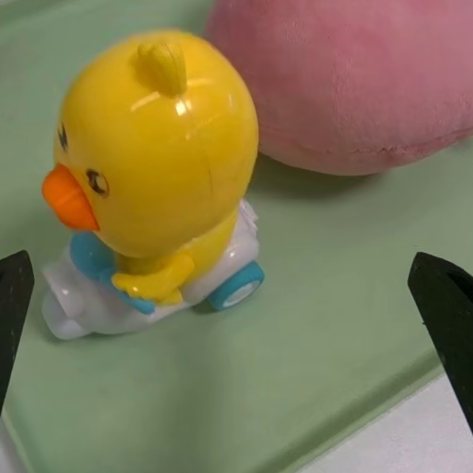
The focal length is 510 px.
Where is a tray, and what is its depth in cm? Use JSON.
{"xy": [167, 417], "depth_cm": 20.1}
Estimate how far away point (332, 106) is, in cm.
18.3
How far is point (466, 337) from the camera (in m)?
0.098
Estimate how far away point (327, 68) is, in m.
0.178
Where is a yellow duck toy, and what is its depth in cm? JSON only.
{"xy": [146, 181], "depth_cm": 12.1}
